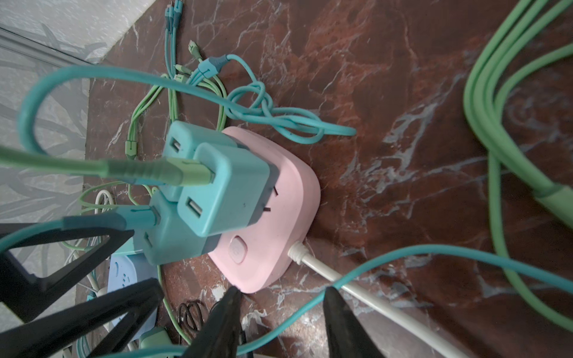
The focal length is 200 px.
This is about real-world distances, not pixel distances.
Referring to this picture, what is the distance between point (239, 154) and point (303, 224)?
0.059 m

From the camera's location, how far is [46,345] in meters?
0.077

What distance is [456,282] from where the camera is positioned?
0.327 feet

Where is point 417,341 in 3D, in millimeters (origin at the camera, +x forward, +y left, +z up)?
(107, -74, -81)

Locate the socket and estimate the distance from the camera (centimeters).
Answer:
[288,198], 12.3 centimeters

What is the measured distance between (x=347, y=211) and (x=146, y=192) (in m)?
0.297

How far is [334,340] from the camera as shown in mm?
76

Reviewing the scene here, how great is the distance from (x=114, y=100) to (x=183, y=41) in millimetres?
257

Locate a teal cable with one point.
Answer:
[309, 305]

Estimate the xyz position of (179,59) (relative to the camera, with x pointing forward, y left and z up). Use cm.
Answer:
(26.5, 13.1, 14.9)

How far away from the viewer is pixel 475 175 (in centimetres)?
9.7

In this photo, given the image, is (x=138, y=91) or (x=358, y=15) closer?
(x=358, y=15)

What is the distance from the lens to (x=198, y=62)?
238 mm

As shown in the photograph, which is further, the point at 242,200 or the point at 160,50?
the point at 160,50

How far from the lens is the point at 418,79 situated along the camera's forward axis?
0.369ft

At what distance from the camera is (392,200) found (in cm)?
11.7

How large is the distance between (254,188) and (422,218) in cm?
9.2

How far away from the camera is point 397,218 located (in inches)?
4.54
